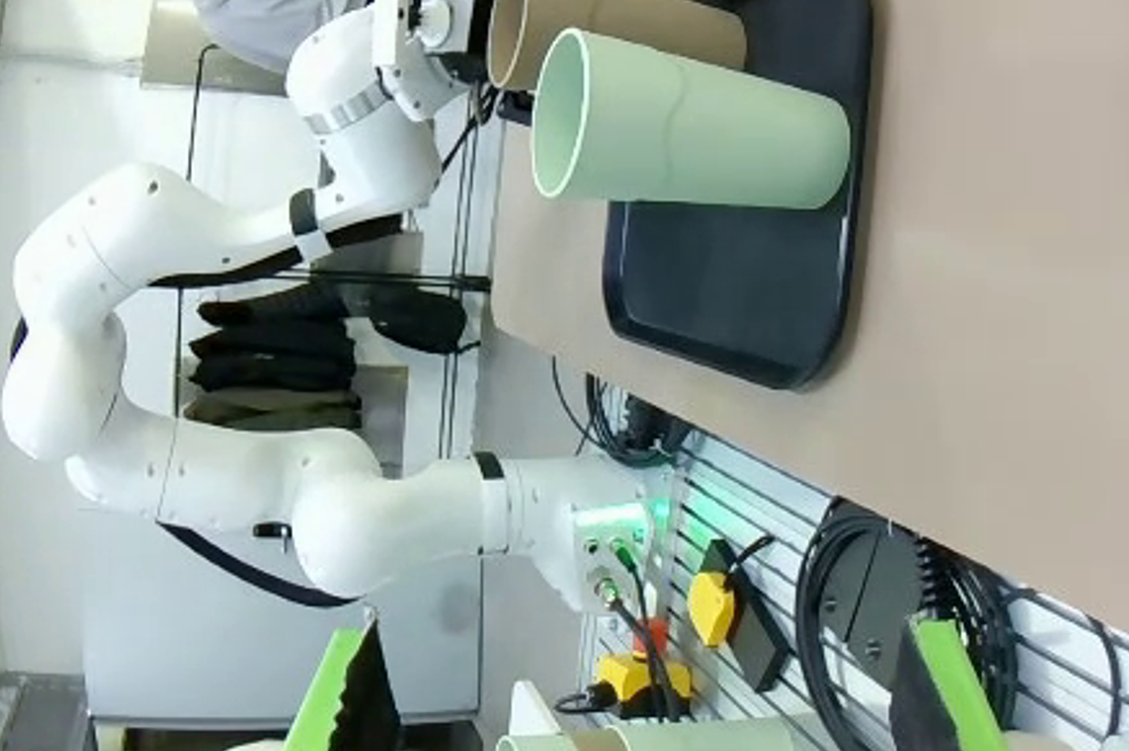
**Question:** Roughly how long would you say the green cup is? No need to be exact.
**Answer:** 17 cm

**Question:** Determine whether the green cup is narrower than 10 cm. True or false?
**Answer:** true

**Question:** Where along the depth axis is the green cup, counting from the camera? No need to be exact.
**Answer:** 43 cm

